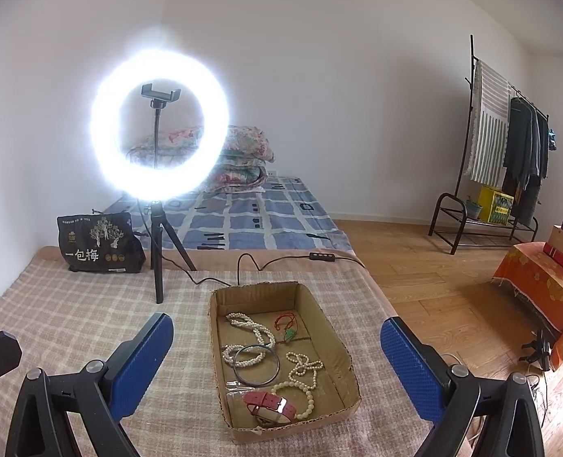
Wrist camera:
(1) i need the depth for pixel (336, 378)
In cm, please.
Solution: 31.2 cm
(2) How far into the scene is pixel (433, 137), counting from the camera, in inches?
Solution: 65.9 in
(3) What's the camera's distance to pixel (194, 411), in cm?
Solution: 25.3 cm
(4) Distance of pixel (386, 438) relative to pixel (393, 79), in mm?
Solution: 1974 mm
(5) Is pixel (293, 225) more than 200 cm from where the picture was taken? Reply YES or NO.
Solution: NO
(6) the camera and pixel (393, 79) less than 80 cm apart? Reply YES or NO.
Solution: NO
